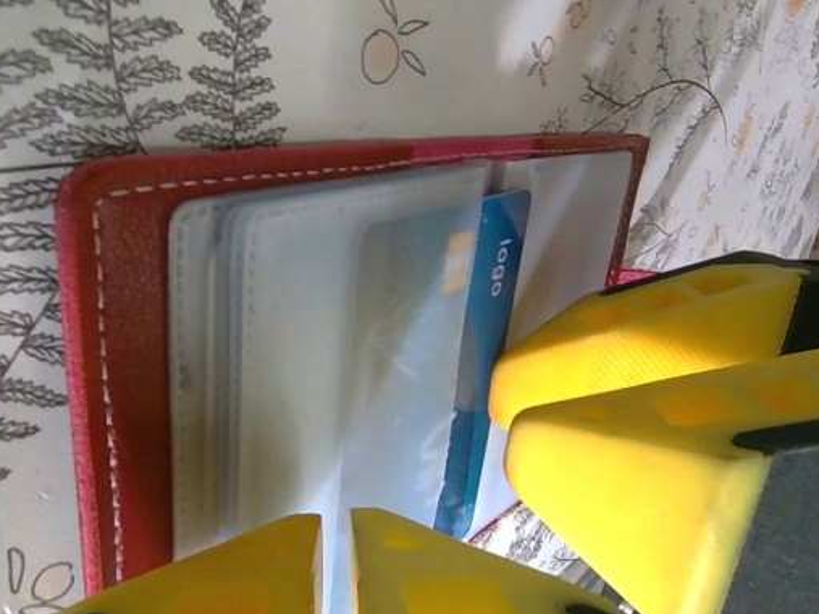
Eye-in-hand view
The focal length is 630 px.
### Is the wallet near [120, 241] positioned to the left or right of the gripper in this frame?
left

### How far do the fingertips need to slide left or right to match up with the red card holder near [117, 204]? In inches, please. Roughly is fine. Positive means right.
-1

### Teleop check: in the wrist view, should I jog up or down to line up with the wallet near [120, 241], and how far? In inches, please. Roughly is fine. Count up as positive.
2

